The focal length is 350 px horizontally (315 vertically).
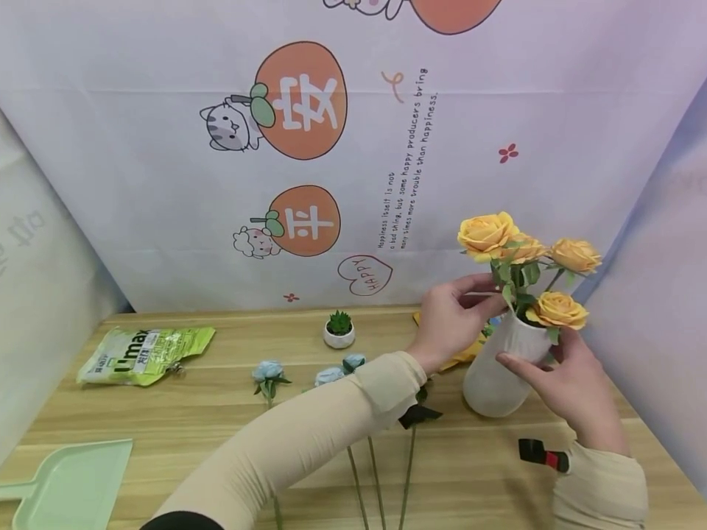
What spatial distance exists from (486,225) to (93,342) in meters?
0.769

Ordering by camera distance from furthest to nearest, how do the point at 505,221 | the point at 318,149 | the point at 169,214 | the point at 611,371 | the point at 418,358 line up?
the point at 611,371, the point at 169,214, the point at 318,149, the point at 418,358, the point at 505,221

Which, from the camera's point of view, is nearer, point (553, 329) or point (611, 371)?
point (553, 329)

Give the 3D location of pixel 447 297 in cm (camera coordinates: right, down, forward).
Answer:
(11.1, 4.4, 42.3)

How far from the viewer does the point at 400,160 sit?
534 mm

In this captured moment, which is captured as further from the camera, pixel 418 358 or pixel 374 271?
pixel 374 271

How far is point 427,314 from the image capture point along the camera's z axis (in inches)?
16.81

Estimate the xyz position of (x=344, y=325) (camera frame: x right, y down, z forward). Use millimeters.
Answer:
(-18, 130, 676)

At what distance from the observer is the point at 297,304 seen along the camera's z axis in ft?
2.531

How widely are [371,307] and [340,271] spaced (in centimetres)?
14.9

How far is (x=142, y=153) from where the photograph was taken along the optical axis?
1.605 ft

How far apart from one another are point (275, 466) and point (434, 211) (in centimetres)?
46.7

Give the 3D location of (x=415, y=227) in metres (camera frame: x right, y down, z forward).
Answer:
(0.110, -0.074, 0.630)

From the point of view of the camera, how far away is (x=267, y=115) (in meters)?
0.472

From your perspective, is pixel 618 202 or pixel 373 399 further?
pixel 618 202

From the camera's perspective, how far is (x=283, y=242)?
0.633m

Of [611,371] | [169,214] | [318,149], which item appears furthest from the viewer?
[611,371]

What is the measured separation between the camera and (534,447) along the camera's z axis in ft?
1.415

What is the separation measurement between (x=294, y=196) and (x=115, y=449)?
1.686 feet

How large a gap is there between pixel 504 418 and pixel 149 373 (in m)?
0.617

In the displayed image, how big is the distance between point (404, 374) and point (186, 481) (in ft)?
0.795

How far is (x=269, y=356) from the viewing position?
67.7cm

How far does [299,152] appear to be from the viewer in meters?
0.514
